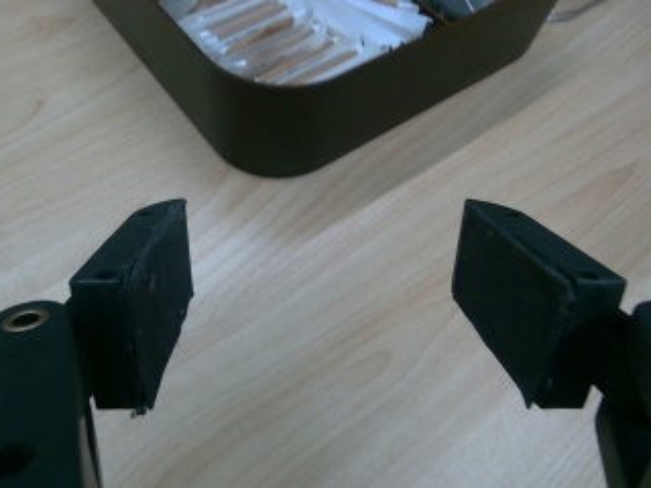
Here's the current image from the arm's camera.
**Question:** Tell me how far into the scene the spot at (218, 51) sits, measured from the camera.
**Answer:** 202 millimeters.

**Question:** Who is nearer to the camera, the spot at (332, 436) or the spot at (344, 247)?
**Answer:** The spot at (332, 436).

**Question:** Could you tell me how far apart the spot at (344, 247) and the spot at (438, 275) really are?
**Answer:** 47 millimeters.

